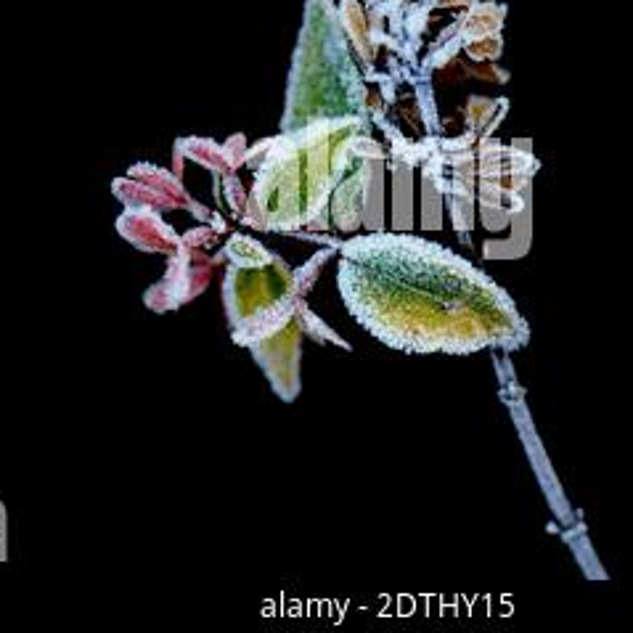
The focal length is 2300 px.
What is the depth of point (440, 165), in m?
0.32
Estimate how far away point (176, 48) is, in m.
0.35
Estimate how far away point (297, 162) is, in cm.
31.7
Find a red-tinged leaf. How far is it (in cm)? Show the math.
Pixel: (149, 189)
Edges: (112, 184), (189, 197)
Size in pixels = √((189 - 112)² + (197 - 184)²) = 78 px
True size ≈ 1.1 cm
Distance from the camera = focal length × true size / size in pixels = 2300 × 1.1 / 78 = 32.4 cm
